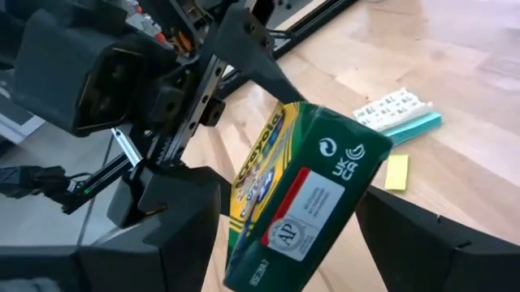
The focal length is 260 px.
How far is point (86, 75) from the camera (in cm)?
11.3
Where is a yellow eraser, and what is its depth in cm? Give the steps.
Location: (396, 172)
Endpoints: (386, 171), (407, 173)
Apparent span = √((407 − 386)² + (173 − 171)²) = 21 px
Real span ≈ 2.2 cm
Distance = focal length × real span ÷ apparent span = 260 × 2.2 ÷ 21 = 27.2 cm
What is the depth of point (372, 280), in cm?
23.8
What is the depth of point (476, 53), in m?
0.340
